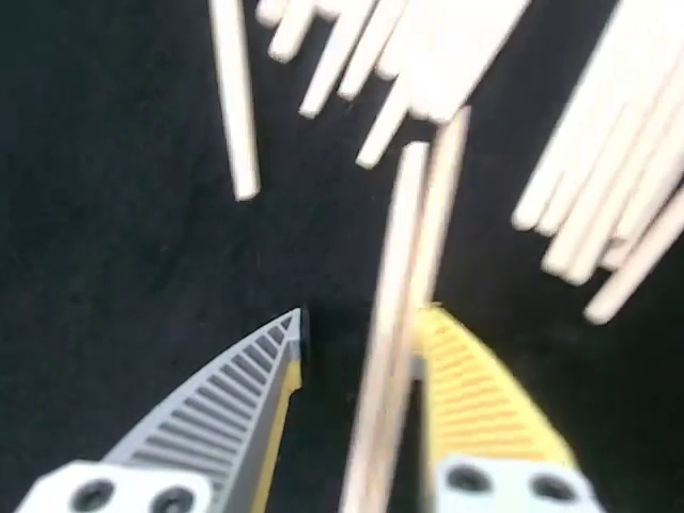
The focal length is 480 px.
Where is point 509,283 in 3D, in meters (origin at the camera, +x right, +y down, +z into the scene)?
(0.044, 0.008, 0.119)

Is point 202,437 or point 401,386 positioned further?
point 401,386

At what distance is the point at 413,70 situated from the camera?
0.367 feet

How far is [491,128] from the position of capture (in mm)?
114

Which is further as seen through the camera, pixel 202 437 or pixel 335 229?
pixel 335 229

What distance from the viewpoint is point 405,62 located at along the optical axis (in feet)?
0.37

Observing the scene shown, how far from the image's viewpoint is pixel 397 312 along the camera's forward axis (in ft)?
0.40

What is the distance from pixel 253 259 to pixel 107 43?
0.203 feet

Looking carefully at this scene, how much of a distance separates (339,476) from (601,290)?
82mm

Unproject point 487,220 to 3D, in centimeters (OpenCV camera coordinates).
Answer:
(3.8, -0.7, 11.7)

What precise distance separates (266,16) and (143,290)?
74 millimetres

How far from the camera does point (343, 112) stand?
0.376 feet

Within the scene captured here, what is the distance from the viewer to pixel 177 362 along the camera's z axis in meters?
0.13

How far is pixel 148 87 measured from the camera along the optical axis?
11.7 centimetres

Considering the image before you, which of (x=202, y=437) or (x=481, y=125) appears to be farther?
(x=481, y=125)

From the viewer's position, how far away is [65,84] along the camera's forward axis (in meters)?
0.12

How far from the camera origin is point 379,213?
11.8cm

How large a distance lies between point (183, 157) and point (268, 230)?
2.7 centimetres

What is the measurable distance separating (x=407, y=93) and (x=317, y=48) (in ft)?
0.08

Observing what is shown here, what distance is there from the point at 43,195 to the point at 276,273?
2.44 inches

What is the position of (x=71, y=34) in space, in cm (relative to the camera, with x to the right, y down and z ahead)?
(-6.2, -5.1, 11.6)
